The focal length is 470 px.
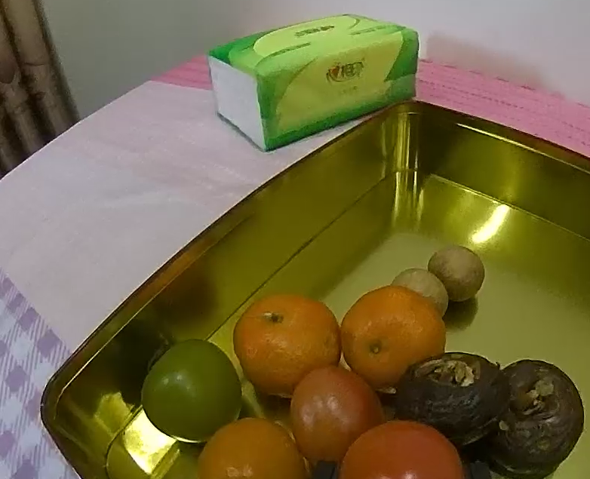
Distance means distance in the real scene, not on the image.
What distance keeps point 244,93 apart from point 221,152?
47mm

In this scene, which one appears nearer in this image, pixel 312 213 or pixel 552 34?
pixel 312 213

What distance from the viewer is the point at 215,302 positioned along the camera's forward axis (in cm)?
19.8

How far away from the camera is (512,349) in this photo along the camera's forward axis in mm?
176

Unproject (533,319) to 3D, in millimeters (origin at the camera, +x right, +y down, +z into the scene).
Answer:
(105, 33, 185)

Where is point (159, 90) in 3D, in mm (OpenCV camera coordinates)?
(-151, -166, 476)

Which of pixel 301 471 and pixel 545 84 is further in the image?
pixel 545 84

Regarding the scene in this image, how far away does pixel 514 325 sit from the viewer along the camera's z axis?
185 millimetres

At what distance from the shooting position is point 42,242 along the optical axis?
11.78 inches

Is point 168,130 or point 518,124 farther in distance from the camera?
point 168,130

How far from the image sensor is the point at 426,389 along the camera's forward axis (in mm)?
129

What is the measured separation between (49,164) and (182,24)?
0.365 meters

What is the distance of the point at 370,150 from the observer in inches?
9.69

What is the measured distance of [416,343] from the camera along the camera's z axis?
0.495ft

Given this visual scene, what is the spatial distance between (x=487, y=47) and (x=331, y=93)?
17.9 centimetres

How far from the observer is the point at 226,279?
0.200 m

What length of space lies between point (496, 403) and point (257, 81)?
9.59 inches

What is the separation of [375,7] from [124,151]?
0.281 metres

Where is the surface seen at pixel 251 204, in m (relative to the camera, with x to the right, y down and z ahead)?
(-0.018, -0.015, 0.197)

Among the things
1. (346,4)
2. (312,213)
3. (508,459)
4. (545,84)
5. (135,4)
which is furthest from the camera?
(135,4)

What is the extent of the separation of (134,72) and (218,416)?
820mm

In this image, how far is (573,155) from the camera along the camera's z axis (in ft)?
0.650

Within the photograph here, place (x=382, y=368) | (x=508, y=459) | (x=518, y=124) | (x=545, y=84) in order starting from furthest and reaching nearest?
1. (x=545, y=84)
2. (x=518, y=124)
3. (x=382, y=368)
4. (x=508, y=459)
